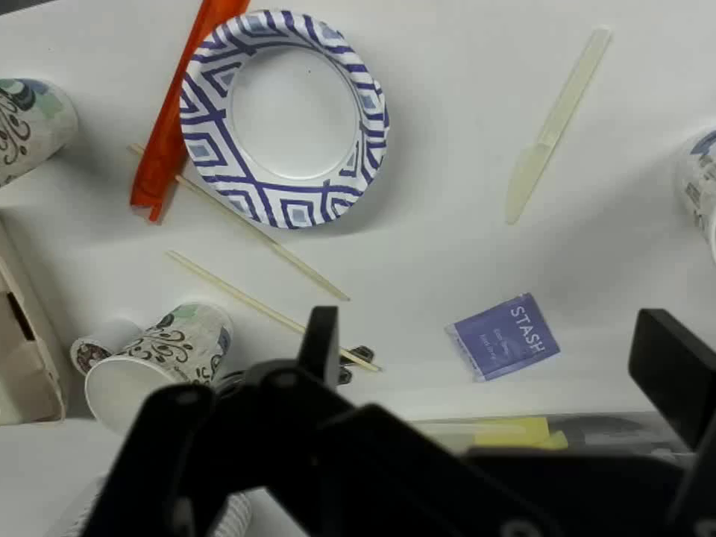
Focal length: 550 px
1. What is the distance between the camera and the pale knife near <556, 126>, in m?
Approx. 0.388 m.
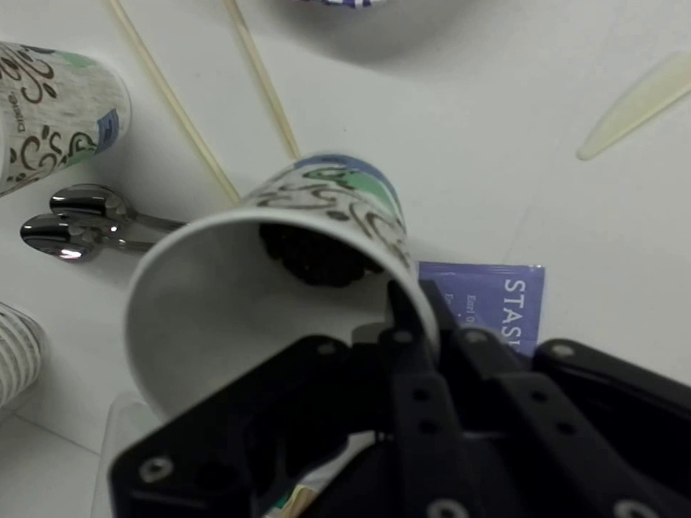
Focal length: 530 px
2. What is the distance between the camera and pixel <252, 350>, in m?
Approx. 0.206 m.
